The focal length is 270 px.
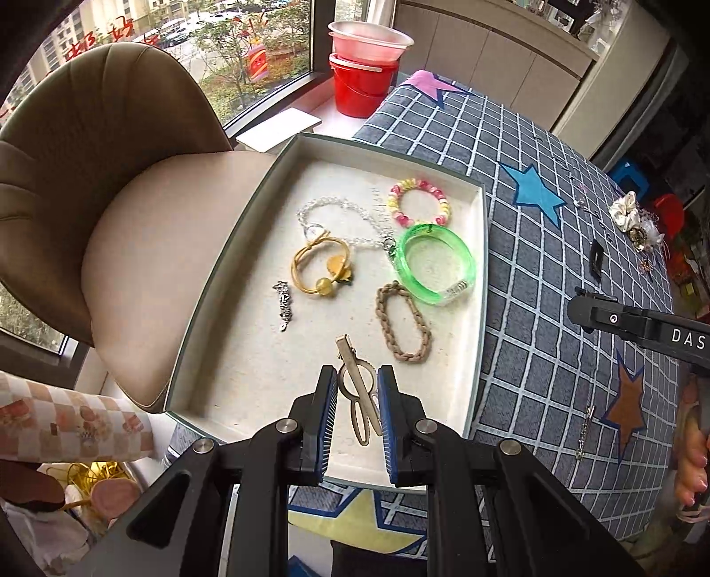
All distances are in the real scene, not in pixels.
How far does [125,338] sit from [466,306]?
45.9 centimetres

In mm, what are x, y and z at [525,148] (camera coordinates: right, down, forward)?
(293, -272, 358)

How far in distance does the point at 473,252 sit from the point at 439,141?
0.192 metres

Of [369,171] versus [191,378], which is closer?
[191,378]

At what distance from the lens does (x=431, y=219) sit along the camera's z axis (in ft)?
0.859

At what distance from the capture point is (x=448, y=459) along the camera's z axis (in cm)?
6.3

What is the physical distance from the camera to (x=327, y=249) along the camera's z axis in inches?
9.29

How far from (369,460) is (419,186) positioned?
0.876 ft

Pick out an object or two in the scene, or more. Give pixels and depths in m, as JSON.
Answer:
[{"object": "tray", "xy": [213, 310], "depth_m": 0.195}, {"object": "clip", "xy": [358, 391], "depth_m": 0.126}]

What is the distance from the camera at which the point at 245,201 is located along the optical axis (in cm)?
39.8

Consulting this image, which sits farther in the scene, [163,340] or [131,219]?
[131,219]

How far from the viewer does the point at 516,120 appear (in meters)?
0.403

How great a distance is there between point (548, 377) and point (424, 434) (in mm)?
228

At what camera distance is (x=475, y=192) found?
0.866 ft

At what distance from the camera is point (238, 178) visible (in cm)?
41.7

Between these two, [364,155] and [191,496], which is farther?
[364,155]

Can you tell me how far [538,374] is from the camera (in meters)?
0.221

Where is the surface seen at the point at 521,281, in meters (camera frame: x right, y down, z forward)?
(0.174, -0.024, 0.255)
